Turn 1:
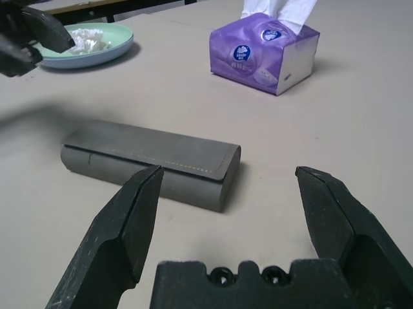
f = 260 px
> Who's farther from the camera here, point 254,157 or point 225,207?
Point 254,157.
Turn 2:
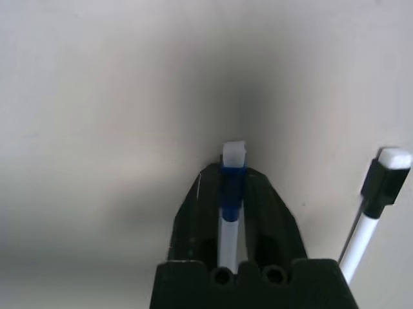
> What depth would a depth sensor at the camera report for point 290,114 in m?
Around 0.109 metres.
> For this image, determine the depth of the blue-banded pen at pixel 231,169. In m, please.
Around 0.115 metres.
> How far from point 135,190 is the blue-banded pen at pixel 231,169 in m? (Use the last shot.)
Around 0.046 metres.
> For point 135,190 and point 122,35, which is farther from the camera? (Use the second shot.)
Point 135,190.
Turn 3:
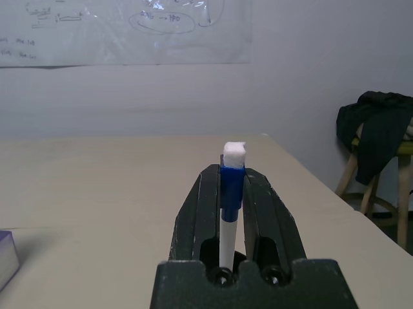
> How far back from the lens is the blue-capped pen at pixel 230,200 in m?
Around 0.127 metres.
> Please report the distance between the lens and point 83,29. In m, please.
Around 1.175 metres.
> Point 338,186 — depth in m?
Around 1.495 metres.
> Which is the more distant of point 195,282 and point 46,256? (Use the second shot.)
Point 46,256.
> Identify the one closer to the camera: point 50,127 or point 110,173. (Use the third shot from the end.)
Point 110,173.
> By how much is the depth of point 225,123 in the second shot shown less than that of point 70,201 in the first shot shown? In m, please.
0.097 metres.
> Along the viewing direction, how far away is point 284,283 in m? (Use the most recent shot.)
Around 0.063 metres.
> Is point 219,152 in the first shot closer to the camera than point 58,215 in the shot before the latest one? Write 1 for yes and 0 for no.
0
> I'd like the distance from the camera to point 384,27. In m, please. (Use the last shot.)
Around 1.280 metres.
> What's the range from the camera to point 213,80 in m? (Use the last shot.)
Around 1.293 metres.
